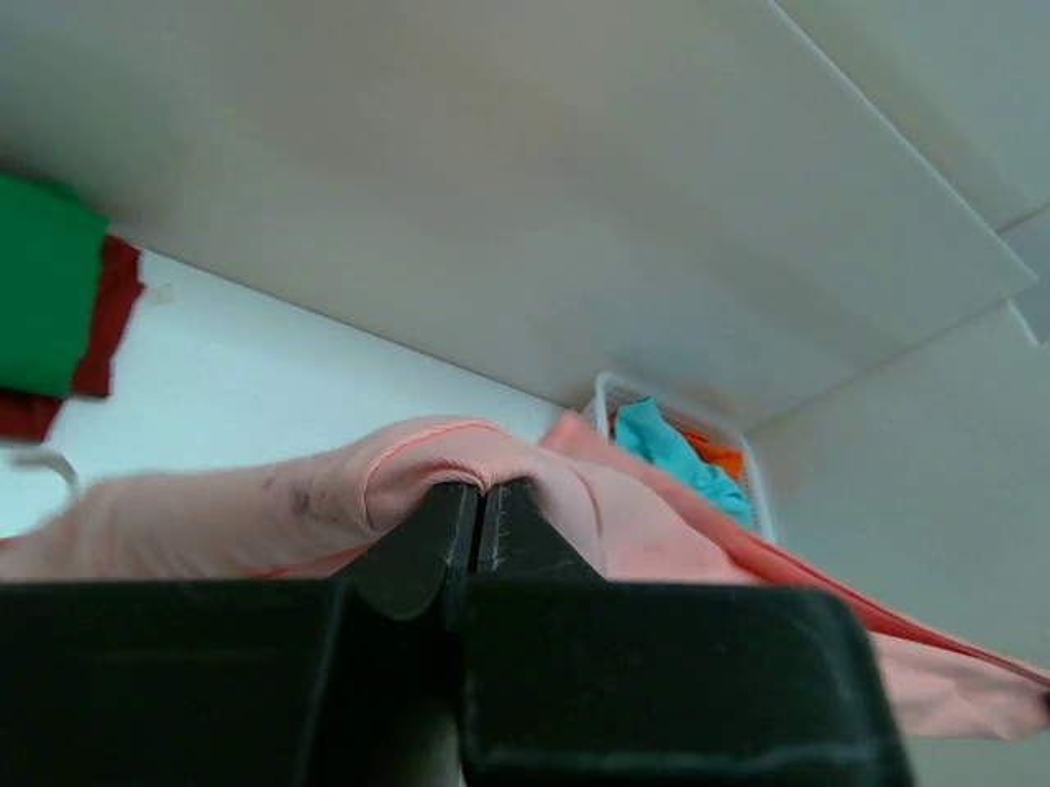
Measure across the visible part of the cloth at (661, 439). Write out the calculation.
Real size ≈ 23.0 cm
Opposite edges: (617, 411), (739, 488)
Size in pixels = √((739 − 617)² + (488 − 411)²) = 144 px
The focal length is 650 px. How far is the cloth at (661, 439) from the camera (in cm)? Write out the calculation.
Distance from the camera = focal length × real size / size in pixels = 650 × 23.0 / 144 = 103.8 cm
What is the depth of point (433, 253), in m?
0.725
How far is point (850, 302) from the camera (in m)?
0.813
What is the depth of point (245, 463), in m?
0.639
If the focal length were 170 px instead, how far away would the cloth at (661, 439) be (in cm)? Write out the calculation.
Distance from the camera = focal length × real size / size in pixels = 170 × 23.0 / 144 = 27.2 cm
